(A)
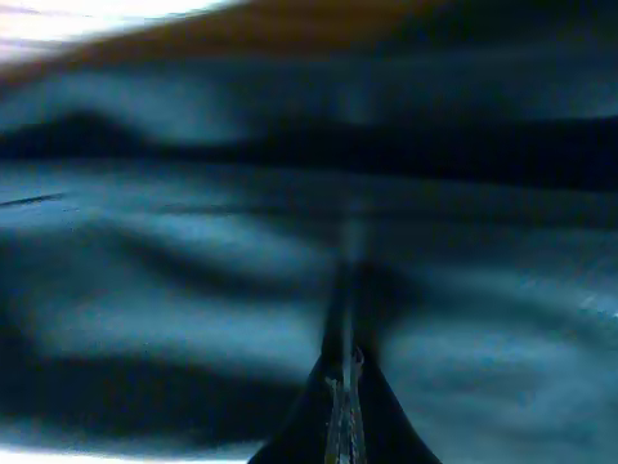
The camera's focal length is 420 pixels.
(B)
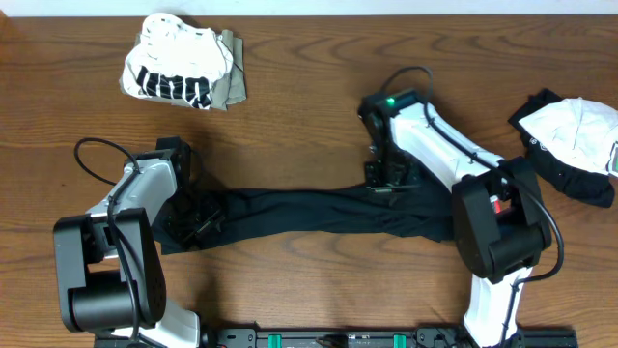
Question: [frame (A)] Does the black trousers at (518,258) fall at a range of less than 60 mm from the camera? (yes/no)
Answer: No

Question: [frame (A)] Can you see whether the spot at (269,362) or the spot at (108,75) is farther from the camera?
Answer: spot at (269,362)

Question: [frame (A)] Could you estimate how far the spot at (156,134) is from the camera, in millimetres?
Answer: 91

